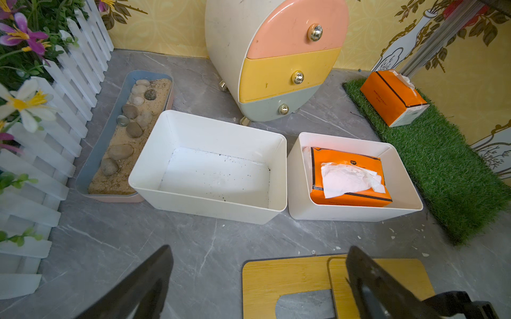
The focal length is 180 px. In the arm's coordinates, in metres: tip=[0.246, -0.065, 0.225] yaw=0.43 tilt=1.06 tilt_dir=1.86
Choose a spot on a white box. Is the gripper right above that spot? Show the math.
White box: at (210, 167)
Spot straight below the gripper: (223, 271)
Error right in the image ≈ -0.042 m
Error up in the image ≈ 0.165 m
Image right, in the arm's axes = (cos(yaw), sin(yaw)) = (cos(0.43), sin(0.43)) = (0.909, 0.417)
Image up, in the arm's axes = (-sin(yaw), cos(yaw)) = (-0.417, 0.909)
Move = error right * image right + error up * image up = -0.042 * (0.909, 0.417) + 0.165 * (-0.417, 0.909) = (-0.107, 0.132) m
Goal = tip + move = (0.246, -0.065) + (-0.107, 0.132) = (0.139, 0.067) m
Length of the move = sqrt((-0.107)^2 + 0.132^2) = 0.170 m
Lined up (within 0.02 m)? 0.170 >= 0.02, so no
